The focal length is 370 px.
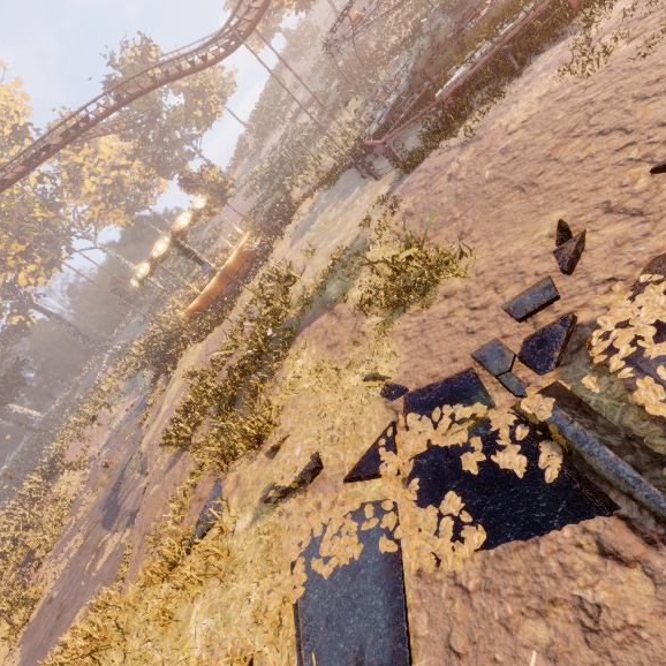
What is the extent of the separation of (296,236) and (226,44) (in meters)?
15.2

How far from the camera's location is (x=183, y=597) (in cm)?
583

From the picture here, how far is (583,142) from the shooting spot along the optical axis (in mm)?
5390

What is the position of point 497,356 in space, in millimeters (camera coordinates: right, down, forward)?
(1905, 269, 4191)

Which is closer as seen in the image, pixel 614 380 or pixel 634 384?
pixel 634 384

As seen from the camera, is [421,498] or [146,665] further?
[146,665]

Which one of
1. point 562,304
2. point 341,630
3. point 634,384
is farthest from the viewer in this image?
point 562,304

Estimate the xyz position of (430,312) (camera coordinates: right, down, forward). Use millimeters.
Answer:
(1599, -334, 5952)

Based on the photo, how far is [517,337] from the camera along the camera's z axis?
14.0 feet

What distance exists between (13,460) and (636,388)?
8016cm

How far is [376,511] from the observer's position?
4.30 m

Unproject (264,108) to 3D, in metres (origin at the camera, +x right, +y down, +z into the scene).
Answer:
(-11.25, -37.26, 61.56)

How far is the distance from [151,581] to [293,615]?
3.62m

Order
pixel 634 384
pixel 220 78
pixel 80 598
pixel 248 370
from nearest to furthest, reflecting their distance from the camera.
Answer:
pixel 634 384, pixel 248 370, pixel 80 598, pixel 220 78

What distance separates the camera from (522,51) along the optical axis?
860 centimetres

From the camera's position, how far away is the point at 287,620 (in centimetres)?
420

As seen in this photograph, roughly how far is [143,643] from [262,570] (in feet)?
7.40

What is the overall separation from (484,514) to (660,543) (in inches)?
49.2

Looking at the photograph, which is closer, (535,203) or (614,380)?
(614,380)

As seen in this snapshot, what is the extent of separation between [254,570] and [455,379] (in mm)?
3900

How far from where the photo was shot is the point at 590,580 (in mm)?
2498

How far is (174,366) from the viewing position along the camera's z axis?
69.6 ft

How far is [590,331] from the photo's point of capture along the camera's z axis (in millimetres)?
3605
